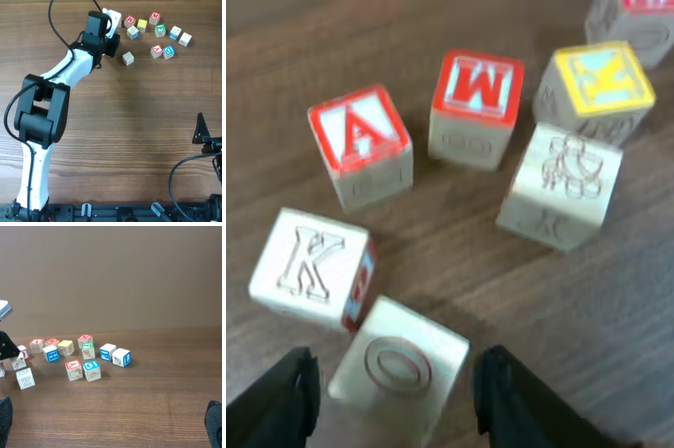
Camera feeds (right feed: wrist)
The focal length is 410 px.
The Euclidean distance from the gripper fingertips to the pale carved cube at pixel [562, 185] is 84 mm.
